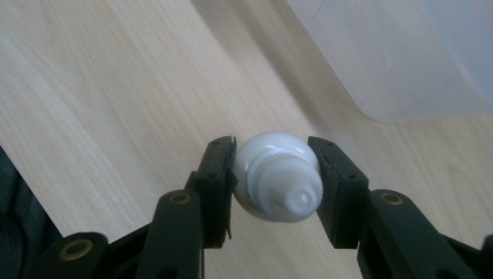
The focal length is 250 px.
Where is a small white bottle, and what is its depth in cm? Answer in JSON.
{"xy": [278, 190], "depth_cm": 7.2}
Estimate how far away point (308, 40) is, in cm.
17.9
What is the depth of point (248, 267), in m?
0.176
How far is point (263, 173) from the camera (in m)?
0.078
